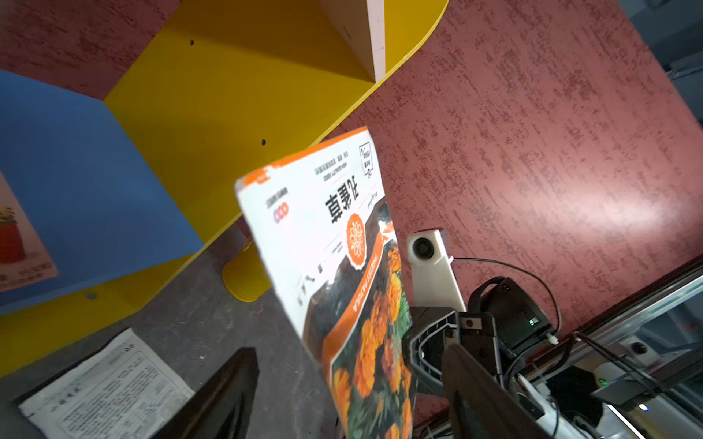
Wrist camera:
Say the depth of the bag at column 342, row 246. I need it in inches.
4.0 inches

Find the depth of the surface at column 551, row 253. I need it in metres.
0.596 metres

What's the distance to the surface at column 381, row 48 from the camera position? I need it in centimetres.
19.1 centimetres

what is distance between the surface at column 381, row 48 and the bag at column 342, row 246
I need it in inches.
6.4 inches

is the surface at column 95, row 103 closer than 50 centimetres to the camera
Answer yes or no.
Yes

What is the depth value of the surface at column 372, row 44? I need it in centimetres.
17.6 centimetres

